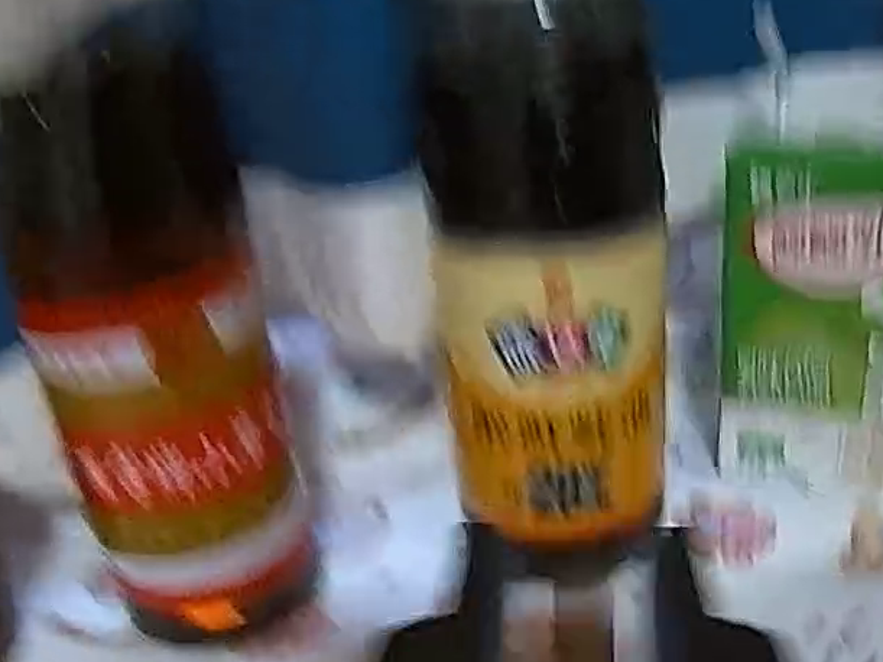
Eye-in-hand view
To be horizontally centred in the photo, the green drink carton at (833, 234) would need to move left.
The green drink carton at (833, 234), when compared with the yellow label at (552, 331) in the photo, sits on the right.
